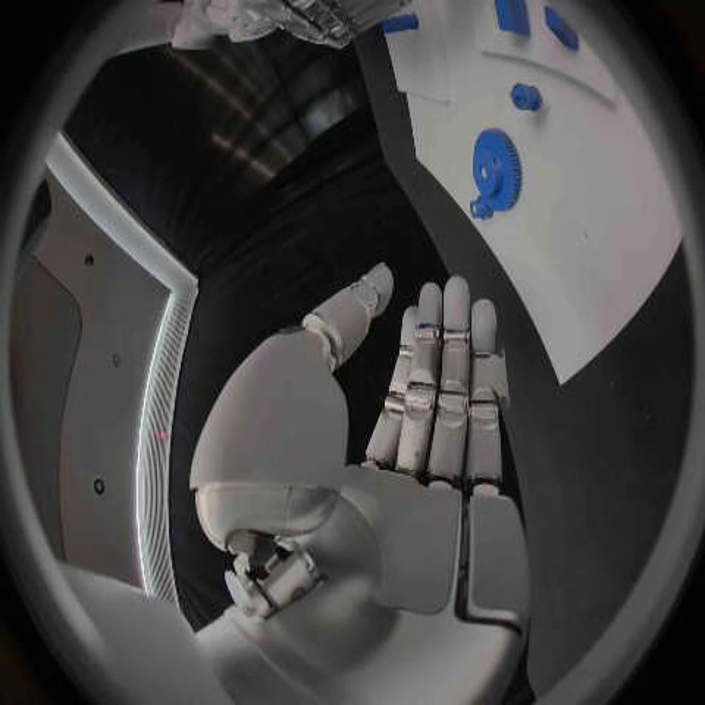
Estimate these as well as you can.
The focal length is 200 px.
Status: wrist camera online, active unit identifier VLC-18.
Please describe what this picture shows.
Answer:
The picture shows a pale robotic hand with extended fingers above a dark surface, with several blue parts, including a toothed wheel, lying on a white surface at the upper right.
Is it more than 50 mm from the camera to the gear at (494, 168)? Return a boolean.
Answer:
true
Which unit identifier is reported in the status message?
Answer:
The reported unit identifier is VLC-18.
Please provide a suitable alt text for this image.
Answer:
A robotic hand is seen by a wrist camera near blue parts on a white surface.
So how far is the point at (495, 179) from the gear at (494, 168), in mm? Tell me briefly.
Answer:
Roughly 8 mm in a straight line.
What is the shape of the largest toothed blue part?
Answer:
It is a round disc with teeth along its edge.
